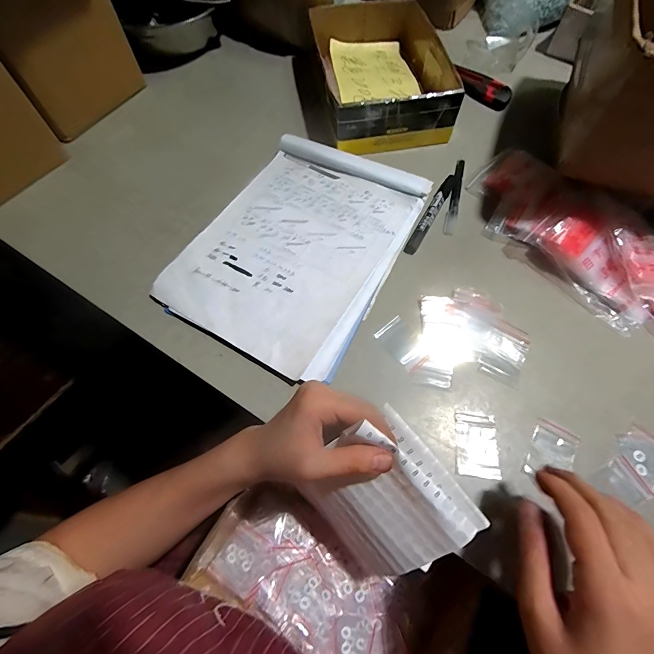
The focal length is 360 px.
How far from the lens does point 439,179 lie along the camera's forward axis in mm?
488

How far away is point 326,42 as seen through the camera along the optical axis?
59.1 centimetres

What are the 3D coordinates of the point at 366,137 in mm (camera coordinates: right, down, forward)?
(55, -266, 502)

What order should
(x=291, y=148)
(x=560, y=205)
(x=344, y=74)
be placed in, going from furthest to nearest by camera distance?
(x=344, y=74)
(x=291, y=148)
(x=560, y=205)

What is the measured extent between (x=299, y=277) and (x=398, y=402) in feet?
0.599

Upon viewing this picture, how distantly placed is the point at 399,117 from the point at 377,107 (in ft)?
0.120

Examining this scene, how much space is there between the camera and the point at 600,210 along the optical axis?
42.2 centimetres

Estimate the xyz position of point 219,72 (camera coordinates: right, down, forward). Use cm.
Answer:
(-18.4, -43.4, 61.3)

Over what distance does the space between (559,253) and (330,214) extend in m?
0.275

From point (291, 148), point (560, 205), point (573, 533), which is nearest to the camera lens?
point (573, 533)

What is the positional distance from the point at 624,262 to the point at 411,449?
12.86 inches

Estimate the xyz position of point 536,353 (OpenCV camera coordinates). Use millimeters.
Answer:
(227, 28, 388)

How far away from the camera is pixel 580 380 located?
37.9 cm

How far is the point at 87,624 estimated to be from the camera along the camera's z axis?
0.735 ft

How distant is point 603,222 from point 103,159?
651mm

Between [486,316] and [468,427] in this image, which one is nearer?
[468,427]

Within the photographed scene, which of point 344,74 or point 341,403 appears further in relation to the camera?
point 344,74

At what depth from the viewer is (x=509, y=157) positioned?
49.8 cm

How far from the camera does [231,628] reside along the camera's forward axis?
276 millimetres

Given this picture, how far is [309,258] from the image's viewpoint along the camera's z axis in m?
0.440

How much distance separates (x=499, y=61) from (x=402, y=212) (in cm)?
38.5

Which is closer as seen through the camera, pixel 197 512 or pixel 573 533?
pixel 573 533

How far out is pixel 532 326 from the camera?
400mm
